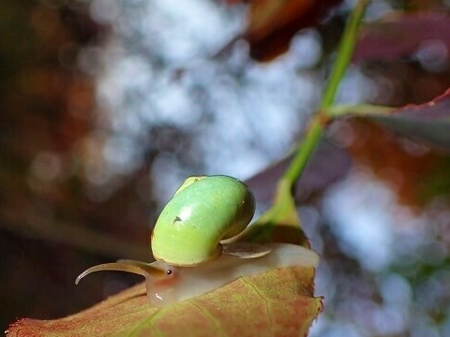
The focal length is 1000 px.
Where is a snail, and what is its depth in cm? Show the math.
Position in the image: (204, 242)
Edge pixels: (77, 278), (315, 252)
Size in pixels = √((315 − 77)² + (278 − 252)²) = 239 px
True size ≈ 2.5 cm
Depth = focal length × true size / size in pixels = 1000 × 2.5 / 239 = 10.5 cm
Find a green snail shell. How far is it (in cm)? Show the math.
Position in the image: (202, 220)
Edge pixels: (155, 257), (245, 184)
Size in pixels = √((245 − 155)² + (257 − 184)²) = 116 px
True size ≈ 1.2 cm
Depth = focal length × true size / size in pixels = 1000 × 1.2 / 116 = 10.3 cm
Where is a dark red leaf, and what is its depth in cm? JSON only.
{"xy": [410, 36], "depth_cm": 18.0}
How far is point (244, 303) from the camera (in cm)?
10.5
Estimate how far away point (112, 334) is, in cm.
10.1
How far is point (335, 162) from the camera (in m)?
0.174
